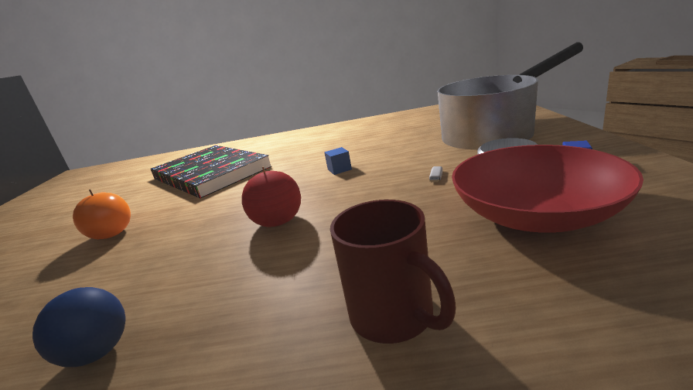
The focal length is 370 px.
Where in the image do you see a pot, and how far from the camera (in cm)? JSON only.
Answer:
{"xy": [496, 109], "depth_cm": 60.2}

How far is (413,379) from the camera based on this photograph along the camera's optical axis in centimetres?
26.0

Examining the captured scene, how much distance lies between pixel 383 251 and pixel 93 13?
2773mm

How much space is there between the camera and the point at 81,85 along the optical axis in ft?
7.54

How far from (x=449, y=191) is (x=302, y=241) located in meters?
0.22

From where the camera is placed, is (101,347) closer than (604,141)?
Yes

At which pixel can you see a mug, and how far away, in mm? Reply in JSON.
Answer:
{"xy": [389, 271], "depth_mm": 263}

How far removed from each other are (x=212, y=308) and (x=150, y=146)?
2.59 meters

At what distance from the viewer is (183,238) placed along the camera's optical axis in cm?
52.2

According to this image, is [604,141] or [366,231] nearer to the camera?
[366,231]

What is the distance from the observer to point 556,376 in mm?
244

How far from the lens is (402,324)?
284 millimetres

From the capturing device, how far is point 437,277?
0.24m

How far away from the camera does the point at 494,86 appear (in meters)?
0.73

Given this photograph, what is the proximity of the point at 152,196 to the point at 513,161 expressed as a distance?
0.64 m

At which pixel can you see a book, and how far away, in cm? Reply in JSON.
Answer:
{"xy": [210, 169], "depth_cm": 71.9}

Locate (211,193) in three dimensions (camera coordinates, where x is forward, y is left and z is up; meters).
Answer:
(0.668, 0.246, 0.002)

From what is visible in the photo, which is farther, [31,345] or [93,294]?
[31,345]

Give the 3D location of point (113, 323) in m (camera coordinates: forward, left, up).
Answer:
(0.319, 0.203, -0.112)

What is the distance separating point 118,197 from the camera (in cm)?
56.4

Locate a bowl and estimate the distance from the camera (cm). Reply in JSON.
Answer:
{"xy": [547, 186], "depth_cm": 46.4}
